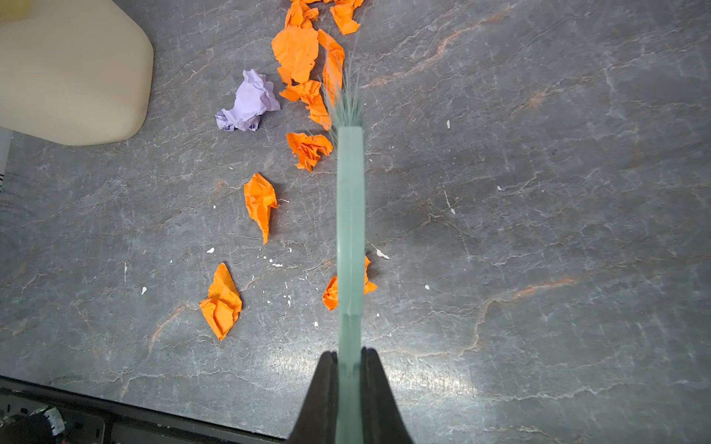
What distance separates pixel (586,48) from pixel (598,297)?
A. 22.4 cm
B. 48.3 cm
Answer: A
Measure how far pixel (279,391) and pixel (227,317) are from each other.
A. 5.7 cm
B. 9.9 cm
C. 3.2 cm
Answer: B
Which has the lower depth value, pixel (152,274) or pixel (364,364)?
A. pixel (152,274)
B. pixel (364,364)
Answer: B
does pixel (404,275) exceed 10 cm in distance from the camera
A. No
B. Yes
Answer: B
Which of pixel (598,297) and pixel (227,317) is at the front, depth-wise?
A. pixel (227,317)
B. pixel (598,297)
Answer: B
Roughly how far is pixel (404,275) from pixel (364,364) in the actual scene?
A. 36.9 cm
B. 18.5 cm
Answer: B
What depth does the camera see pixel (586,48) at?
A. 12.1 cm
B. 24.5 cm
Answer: B
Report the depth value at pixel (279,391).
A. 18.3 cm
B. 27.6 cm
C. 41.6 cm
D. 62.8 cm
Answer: B
